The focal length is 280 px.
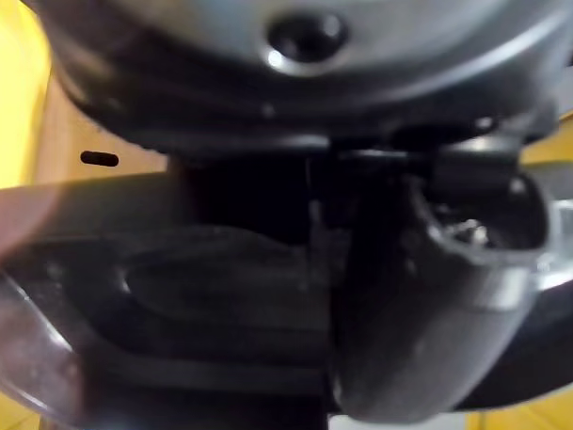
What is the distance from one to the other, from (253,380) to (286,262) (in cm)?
7.9

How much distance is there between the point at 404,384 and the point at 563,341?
0.289 feet

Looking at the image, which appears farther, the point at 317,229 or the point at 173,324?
the point at 173,324

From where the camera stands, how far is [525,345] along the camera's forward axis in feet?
0.35

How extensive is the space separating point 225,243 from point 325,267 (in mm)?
33

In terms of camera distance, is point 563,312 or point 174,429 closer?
point 563,312

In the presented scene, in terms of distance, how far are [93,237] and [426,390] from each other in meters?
0.11

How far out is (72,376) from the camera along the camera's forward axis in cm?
13.8

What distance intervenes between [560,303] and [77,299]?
0.613ft

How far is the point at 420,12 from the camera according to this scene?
0.04 metres

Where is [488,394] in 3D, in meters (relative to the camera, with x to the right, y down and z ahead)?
(0.086, 0.077, 0.111)

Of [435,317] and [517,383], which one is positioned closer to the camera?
[435,317]

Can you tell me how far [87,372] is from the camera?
14.1 cm

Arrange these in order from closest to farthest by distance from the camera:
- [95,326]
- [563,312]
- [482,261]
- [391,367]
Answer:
[482,261] < [391,367] < [563,312] < [95,326]

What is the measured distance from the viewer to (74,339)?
134 millimetres

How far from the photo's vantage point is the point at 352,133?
0.178 ft

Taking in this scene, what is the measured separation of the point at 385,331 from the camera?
6.9 centimetres

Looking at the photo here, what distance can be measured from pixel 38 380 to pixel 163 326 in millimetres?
66

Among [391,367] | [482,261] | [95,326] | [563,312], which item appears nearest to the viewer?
[482,261]

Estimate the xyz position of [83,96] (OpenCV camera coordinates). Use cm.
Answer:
(-3.8, -2.2, 5.7)

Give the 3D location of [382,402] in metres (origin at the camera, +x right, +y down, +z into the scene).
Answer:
(0.030, 0.058, 0.082)

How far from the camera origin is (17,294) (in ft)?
0.40

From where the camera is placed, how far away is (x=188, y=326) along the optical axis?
12.2 centimetres
